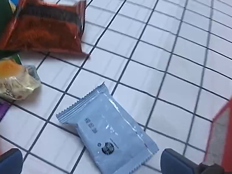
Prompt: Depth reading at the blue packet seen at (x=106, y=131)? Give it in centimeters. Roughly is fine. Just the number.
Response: 21

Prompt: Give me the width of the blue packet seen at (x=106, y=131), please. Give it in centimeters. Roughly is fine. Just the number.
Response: 5

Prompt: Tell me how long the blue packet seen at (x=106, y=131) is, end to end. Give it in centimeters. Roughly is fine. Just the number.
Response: 9

